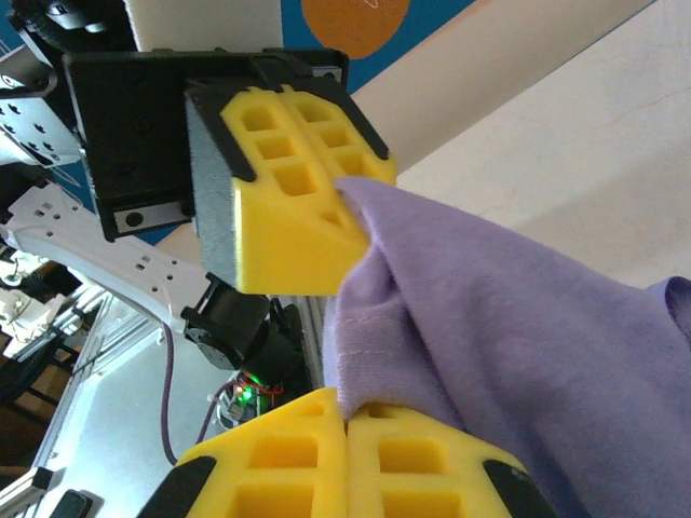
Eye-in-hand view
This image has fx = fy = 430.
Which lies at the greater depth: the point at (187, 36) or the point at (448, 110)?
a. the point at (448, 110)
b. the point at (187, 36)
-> a. the point at (448, 110)
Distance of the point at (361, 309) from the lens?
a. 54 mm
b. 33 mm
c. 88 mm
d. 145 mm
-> c. 88 mm
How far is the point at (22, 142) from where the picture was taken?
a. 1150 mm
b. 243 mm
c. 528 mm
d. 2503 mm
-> b. 243 mm
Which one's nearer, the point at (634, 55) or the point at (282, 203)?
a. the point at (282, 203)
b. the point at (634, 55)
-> a. the point at (282, 203)
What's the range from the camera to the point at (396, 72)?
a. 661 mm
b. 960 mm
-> a. 661 mm
